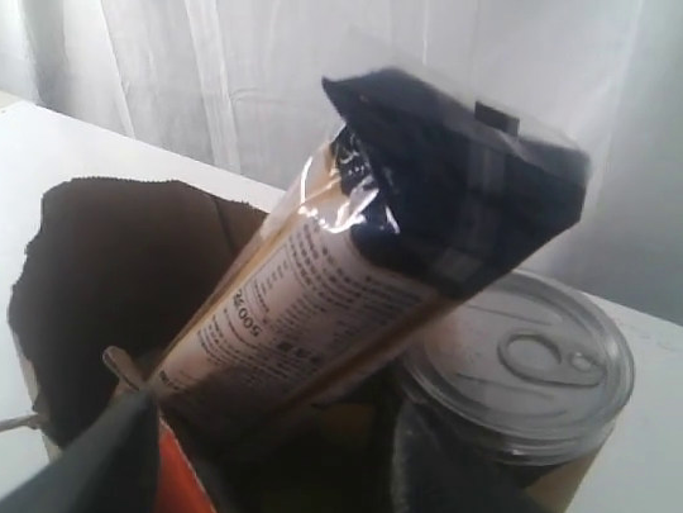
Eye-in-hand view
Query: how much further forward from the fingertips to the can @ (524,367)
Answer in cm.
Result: 7.5 cm.
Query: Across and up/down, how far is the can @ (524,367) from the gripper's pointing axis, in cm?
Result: Right by 7.9 cm / down by 2.5 cm.
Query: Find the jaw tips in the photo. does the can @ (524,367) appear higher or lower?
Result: Higher.
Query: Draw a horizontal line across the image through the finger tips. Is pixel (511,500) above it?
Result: No.
